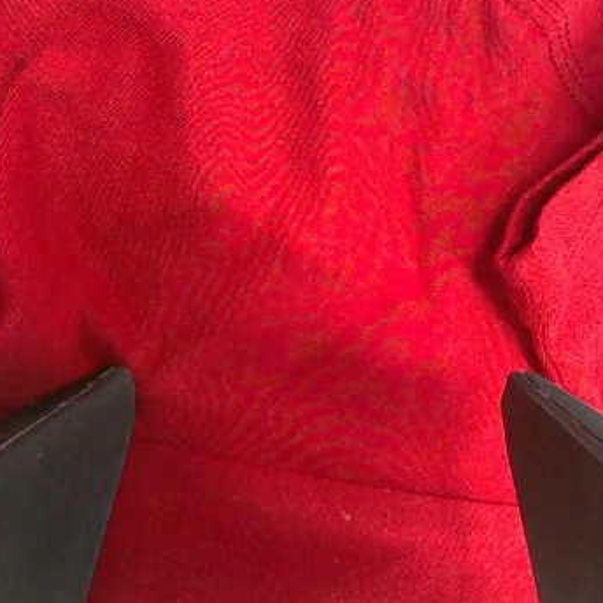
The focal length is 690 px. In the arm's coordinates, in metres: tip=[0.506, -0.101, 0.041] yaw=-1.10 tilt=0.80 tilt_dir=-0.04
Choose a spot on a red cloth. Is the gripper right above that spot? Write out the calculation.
Red cloth: pixel (284, 146)
Going straight down, the gripper lands at: (302, 377)
Error right in the picture ≈ -0.002 m
Error up in the picture ≈ 0.051 m
Picture right, in the arm's axes = (cos(yaw), sin(yaw)) = (cos(-1.10), sin(-1.10)) = (0.454, -0.891)
Picture up, in the arm's axes = (-sin(yaw), cos(yaw)) = (0.891, 0.454)
Move = error right · picture right + error up · picture up = -0.002 · (0.454, -0.891) + 0.051 · (0.891, 0.454) = (0.045, 0.025) m
New position = tip + move = (0.506, -0.101) + (0.045, 0.025) = (0.551, -0.076) m
Distance to move = √(0.045² + 0.025²) = 0.051 m
Lined up (within 0.02 m)? 0.051 ≥ 0.02, so no
